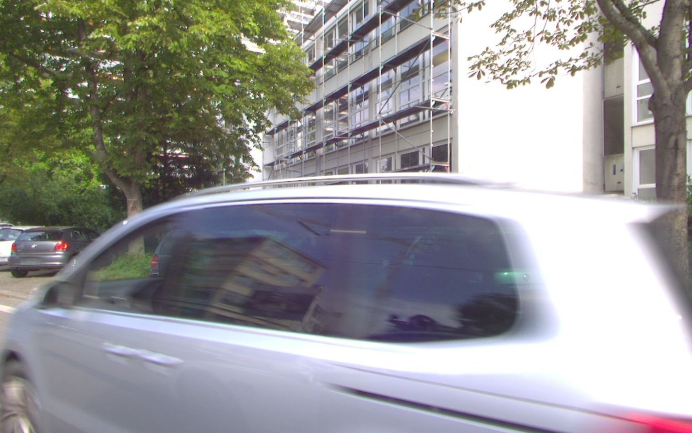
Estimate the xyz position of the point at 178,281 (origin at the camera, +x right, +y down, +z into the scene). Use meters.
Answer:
(-1.29, 0.48, 3.50)

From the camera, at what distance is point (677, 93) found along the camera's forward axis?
5678 mm

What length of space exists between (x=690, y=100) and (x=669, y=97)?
305mm

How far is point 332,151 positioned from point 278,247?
837 inches

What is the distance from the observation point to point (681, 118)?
18.6 feet

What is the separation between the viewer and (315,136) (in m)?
28.1

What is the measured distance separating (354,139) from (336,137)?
209 centimetres

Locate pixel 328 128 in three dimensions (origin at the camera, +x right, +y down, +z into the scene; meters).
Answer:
(-0.95, -4.54, 24.16)

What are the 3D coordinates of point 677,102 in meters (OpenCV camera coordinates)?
(4.41, -1.46, 5.68)

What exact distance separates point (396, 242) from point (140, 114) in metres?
13.0

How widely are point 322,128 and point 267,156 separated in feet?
24.9

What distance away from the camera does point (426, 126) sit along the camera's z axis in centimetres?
1586

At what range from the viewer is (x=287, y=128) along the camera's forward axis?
2816 cm

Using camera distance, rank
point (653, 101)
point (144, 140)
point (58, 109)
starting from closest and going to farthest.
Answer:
point (653, 101), point (144, 140), point (58, 109)

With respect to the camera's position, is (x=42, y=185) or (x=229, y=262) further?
(x=42, y=185)

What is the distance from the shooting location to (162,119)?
1545 cm

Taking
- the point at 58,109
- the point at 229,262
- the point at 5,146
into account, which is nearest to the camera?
the point at 229,262

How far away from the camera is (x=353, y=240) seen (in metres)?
1.57

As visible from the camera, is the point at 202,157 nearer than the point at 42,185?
Yes

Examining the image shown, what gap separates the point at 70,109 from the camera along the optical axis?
52.4 ft

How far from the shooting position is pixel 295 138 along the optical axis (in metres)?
26.2

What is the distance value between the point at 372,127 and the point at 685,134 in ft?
44.7
